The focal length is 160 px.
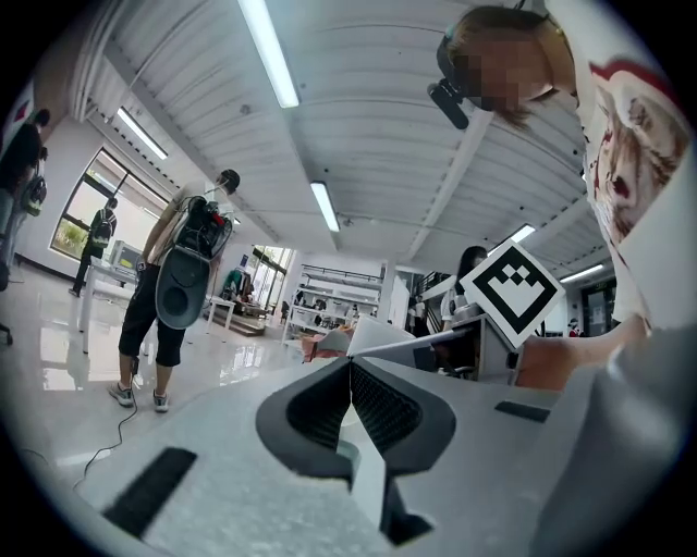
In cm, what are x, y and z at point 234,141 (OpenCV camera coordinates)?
(-161.9, -193.9, 167.4)

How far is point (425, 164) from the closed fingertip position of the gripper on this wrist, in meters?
2.350

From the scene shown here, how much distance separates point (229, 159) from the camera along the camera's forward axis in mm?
1989

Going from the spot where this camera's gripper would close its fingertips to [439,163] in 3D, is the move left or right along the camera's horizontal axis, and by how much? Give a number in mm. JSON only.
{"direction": "right", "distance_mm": 1113}

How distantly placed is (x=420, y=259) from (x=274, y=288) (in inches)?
179.32

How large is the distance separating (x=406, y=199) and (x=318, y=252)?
2.882 m

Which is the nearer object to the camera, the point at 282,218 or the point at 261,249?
the point at 282,218

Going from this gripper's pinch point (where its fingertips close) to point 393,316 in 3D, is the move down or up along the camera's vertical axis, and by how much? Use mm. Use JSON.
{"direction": "down", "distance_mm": 1380}

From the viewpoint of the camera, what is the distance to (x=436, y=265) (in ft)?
12.949

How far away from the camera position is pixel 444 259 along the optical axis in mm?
3860

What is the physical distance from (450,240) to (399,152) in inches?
87.11

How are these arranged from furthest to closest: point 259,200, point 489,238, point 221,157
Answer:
point 259,200 > point 489,238 > point 221,157

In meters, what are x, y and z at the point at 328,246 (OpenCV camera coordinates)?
(-0.530, -0.836, 4.469)

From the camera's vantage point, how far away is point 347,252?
4.378 metres

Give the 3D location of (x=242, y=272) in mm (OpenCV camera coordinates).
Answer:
(-3449, -132, 4854)

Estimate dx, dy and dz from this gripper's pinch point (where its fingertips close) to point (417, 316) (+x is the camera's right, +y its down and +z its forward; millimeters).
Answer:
(2449, 1337, 5305)

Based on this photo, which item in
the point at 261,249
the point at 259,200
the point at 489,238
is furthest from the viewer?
the point at 261,249

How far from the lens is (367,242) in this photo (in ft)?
12.964

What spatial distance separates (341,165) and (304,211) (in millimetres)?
1479

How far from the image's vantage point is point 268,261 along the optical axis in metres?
4.929

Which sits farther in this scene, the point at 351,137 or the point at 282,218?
the point at 282,218

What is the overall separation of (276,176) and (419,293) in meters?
5.527

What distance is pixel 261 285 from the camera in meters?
5.090

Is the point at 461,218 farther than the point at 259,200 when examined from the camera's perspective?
No

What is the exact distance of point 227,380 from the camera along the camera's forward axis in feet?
4.633

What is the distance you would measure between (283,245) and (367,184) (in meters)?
3.283

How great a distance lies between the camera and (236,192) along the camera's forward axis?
9.219ft
